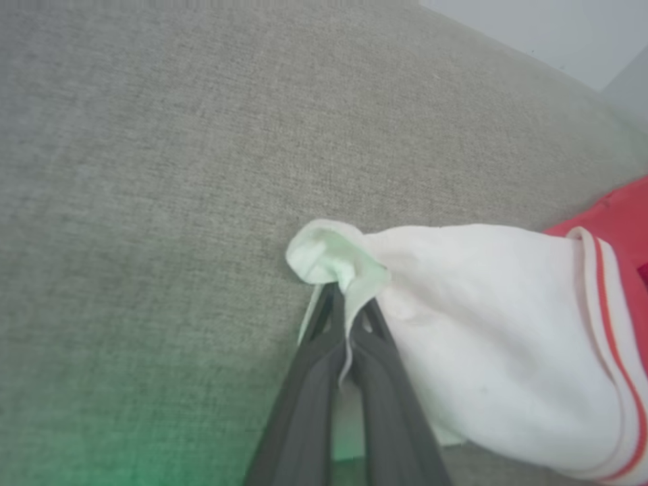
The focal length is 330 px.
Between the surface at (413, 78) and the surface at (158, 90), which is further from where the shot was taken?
the surface at (413, 78)

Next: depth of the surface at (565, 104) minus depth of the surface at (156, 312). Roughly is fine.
118 millimeters

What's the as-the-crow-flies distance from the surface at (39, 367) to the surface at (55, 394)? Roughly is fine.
7 millimeters

